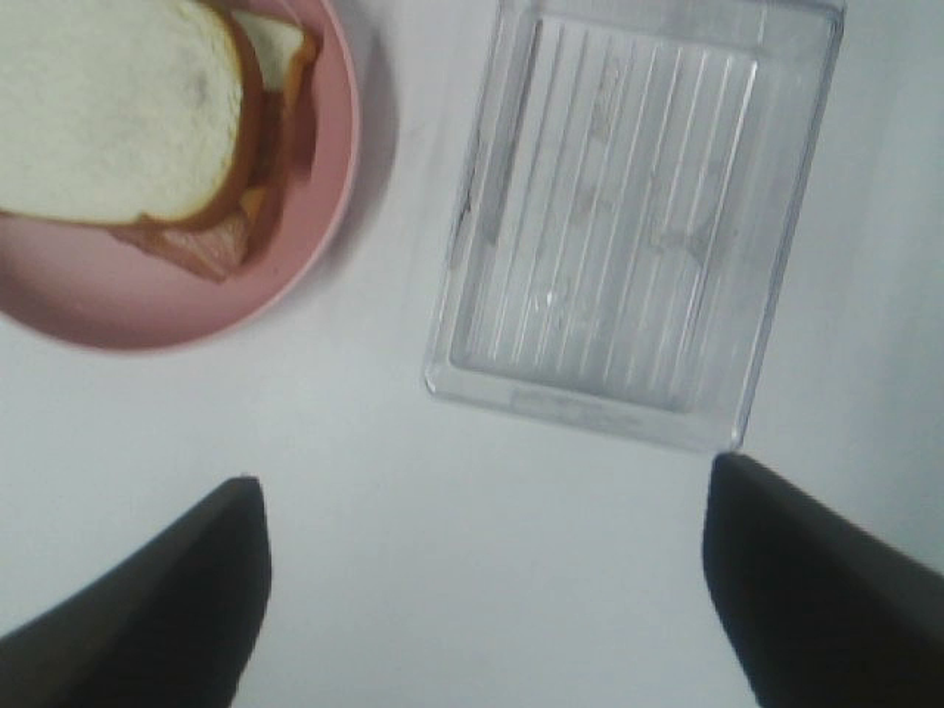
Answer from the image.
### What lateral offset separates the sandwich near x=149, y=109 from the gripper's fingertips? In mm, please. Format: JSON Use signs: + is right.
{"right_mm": -122}

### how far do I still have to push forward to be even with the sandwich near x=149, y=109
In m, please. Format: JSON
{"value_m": 0.204}

